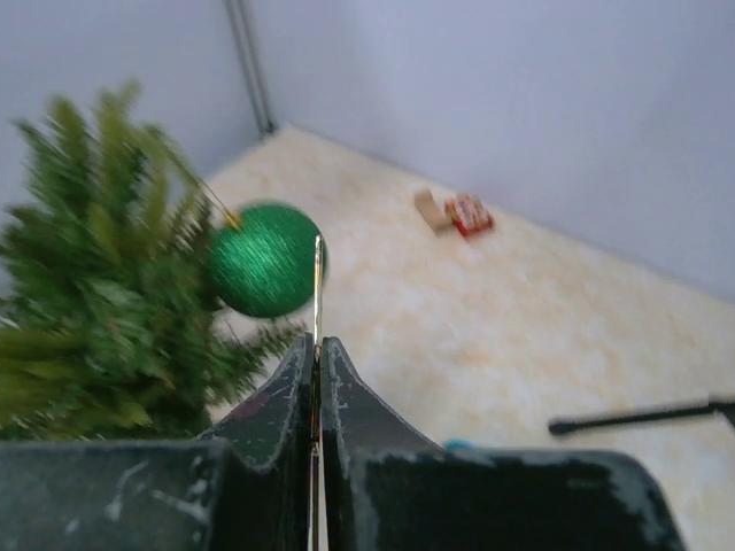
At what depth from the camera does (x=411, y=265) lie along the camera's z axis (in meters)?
0.702

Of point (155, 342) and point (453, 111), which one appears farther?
point (453, 111)

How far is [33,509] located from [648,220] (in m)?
0.710

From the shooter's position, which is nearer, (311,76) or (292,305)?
(292,305)

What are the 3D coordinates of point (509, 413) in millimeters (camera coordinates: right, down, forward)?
(152, 150, 547)

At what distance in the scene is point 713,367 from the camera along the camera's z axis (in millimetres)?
569

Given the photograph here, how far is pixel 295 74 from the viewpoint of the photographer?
0.881 m

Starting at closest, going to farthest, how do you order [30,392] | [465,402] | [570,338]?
[30,392] < [465,402] < [570,338]

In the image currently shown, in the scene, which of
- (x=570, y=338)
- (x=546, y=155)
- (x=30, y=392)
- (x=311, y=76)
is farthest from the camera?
(x=311, y=76)

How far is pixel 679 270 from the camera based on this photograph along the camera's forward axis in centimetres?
64.8

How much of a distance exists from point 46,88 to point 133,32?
159 millimetres

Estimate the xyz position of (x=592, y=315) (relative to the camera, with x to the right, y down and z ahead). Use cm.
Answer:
(27.4, 4.9, 62.7)

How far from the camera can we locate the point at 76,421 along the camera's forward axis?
24.9cm

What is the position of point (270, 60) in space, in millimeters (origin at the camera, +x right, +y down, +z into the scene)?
(-180, -397, 903)

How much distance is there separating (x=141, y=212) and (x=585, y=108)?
52.6cm

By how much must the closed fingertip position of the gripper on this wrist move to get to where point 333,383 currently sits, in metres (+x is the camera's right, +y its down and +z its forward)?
(0.007, 0.001, -0.044)

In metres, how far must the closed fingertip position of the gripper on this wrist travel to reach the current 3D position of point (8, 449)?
0.116

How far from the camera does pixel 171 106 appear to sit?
840 mm

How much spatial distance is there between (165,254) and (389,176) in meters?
0.595

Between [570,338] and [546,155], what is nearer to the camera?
[570,338]

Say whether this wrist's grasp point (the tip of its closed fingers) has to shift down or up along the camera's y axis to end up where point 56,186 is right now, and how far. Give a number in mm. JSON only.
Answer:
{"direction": "up", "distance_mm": 70}

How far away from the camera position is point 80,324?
289 millimetres

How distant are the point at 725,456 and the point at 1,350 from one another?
0.621 metres

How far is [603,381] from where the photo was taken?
1.857 feet

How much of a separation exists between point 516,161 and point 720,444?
0.405 meters

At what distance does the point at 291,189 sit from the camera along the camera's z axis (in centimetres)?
83.9

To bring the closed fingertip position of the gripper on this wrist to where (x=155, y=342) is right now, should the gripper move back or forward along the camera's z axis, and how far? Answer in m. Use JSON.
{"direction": "forward", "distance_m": 0.119}
